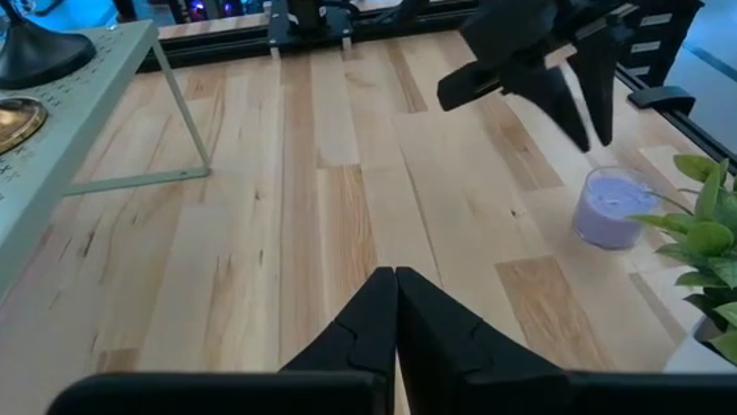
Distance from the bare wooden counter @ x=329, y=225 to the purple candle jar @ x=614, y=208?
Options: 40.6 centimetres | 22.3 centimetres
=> 22.3 centimetres
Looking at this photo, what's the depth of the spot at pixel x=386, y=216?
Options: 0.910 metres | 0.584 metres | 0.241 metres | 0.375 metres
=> 0.375 metres
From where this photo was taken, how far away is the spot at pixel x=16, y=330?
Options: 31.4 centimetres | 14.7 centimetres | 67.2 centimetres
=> 31.4 centimetres
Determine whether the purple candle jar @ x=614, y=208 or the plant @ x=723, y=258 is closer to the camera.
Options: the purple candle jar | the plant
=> the plant
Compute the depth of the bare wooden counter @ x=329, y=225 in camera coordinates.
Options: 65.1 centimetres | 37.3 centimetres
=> 37.3 centimetres
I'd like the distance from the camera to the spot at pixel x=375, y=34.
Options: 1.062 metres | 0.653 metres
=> 0.653 metres
